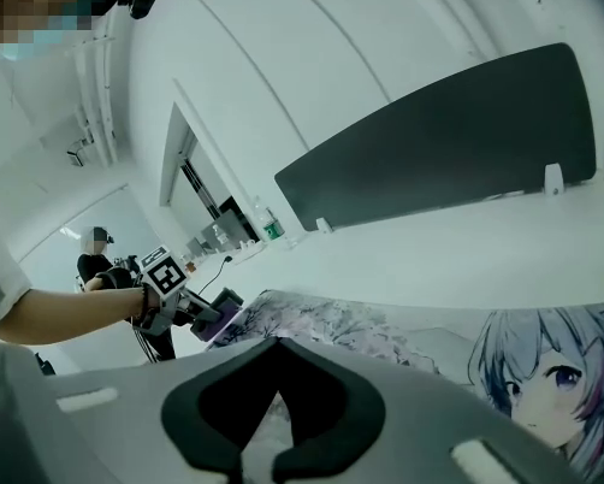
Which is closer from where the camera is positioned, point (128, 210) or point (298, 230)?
point (298, 230)

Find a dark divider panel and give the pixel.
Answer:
(449, 140)

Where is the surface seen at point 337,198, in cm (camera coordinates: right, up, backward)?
(10.3, 12.6, -51.9)

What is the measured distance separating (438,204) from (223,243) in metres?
1.06

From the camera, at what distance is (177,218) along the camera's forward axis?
2.47 metres

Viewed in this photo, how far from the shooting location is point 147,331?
247 millimetres

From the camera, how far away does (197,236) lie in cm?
179.5

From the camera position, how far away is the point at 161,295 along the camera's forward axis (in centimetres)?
25.4

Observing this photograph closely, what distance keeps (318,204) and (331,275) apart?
26.0 centimetres

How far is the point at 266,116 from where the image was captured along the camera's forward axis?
1.983 feet

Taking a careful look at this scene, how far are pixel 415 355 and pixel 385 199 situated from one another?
0.37 m

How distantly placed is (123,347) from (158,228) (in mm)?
1928

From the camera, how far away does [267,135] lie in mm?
655

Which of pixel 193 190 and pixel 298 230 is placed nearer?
pixel 298 230

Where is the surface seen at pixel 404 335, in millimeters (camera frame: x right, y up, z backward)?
(126, -110, -193)

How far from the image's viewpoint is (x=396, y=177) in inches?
15.45

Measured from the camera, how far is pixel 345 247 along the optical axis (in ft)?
1.53

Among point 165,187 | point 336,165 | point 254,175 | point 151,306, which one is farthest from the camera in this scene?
point 165,187
